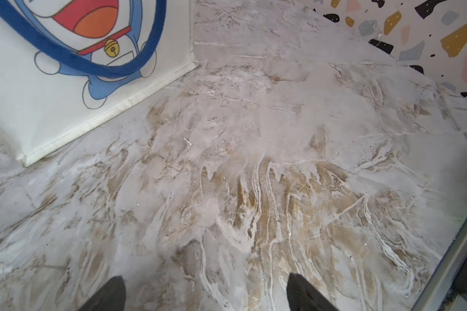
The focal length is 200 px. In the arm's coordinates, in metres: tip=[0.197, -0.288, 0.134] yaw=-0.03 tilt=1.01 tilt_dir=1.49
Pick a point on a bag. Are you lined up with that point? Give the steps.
Bag: at (47, 61)
Where the gripper would land if lowered straight down: (197, 293)
Error right in the picture ≈ -0.171 m
Error up in the picture ≈ 0.201 m
Picture right, in the arm's axes = (cos(yaw), sin(yaw)) = (cos(-0.03), sin(-0.03)) = (1.000, -0.030)
Picture up, in the arm's axes = (-sin(yaw), cos(yaw)) = (0.030, 1.000)
Move = error right × picture right + error up × picture up = -0.171 × (1.000, -0.030) + 0.201 × (0.030, 1.000) = (-0.165, 0.206) m
Goal = tip + move = (0.197, -0.288) + (-0.165, 0.206) = (0.032, -0.082) m
Length of the move = √((-0.165)² + 0.206²) = 0.264 m
Lined up (within 0.02 m)? 0.264 ≥ 0.02, so no
